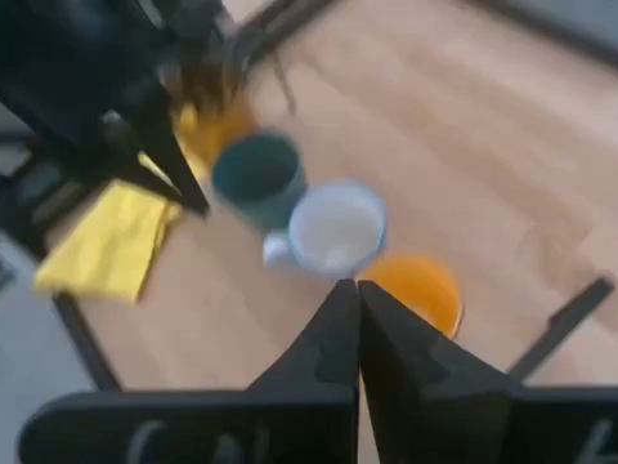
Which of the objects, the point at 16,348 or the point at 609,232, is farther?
the point at 16,348

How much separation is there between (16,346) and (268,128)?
45.7cm

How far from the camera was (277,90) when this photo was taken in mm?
656

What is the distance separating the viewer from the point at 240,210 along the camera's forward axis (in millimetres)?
371

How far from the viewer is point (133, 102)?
0.214m

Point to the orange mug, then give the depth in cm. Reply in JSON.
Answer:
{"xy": [420, 288], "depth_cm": 33.7}

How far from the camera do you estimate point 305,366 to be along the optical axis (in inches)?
2.46

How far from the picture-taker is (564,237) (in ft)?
1.460

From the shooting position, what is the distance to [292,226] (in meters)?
0.365

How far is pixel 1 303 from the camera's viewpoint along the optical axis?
61.2cm

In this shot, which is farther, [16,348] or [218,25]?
[16,348]

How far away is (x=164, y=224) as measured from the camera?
1.933 ft

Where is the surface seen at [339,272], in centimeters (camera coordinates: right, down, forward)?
(2.6, 3.4, 34.8)

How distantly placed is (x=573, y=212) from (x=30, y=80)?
1.642 feet

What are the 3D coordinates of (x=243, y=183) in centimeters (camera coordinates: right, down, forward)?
(-6.4, -4.8, 41.9)

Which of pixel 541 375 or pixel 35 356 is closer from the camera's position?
pixel 541 375

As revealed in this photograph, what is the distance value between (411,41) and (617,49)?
0.271m

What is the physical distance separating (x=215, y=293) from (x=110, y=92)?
0.353 meters
